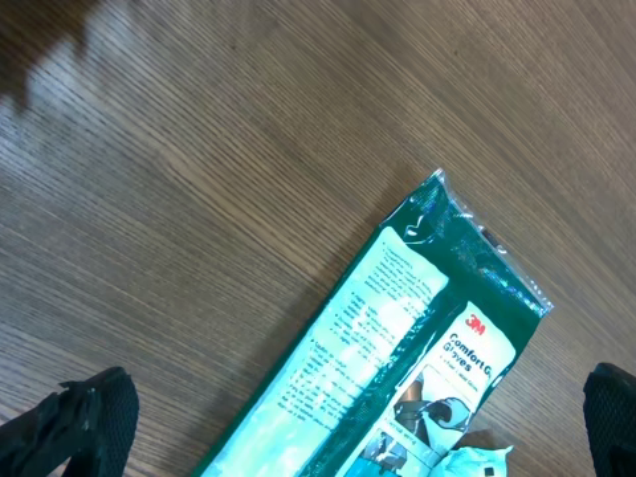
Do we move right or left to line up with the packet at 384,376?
right
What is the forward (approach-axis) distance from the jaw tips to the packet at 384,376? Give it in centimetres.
11.8
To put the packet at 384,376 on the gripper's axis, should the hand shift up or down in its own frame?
down
